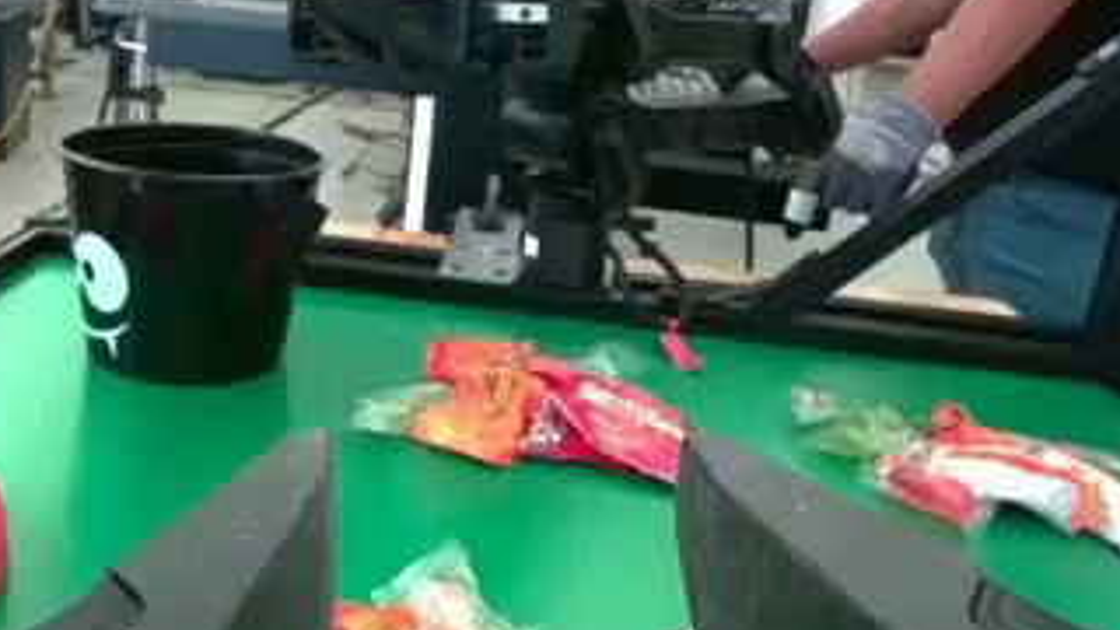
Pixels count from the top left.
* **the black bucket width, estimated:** 11.5 cm.
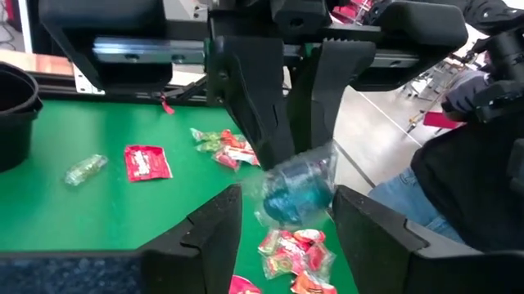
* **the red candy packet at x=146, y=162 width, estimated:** 7.0 cm.
